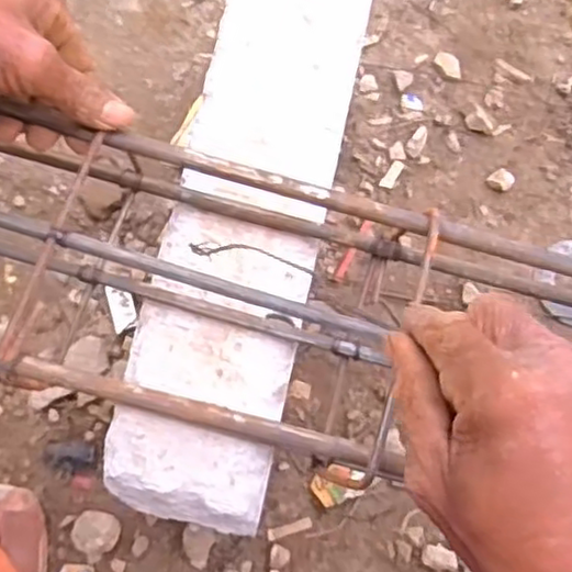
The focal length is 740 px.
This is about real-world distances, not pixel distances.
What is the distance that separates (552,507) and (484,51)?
56.3 cm

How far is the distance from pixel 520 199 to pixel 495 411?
18.47 inches

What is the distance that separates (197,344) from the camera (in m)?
0.445

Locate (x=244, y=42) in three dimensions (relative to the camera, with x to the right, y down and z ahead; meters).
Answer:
(-0.028, -0.163, 0.479)

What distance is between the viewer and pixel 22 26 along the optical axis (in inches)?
12.75

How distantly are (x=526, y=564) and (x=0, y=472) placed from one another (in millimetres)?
485

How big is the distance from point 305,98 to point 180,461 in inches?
9.36

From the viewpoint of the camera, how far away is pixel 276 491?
0.621 metres

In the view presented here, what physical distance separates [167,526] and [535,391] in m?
0.426

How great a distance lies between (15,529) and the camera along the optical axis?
0.585m

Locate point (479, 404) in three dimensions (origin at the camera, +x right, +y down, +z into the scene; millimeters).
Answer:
(64, 38, 253)

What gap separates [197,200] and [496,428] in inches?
10.08

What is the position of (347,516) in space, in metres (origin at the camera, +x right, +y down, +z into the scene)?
(0.048, 0.179, 0.615)

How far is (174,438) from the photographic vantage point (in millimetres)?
436

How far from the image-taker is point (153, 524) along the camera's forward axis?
1.994ft

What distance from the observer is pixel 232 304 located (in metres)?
0.450

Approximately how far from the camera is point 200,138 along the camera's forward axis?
475 millimetres

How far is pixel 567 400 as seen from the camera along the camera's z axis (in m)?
0.251
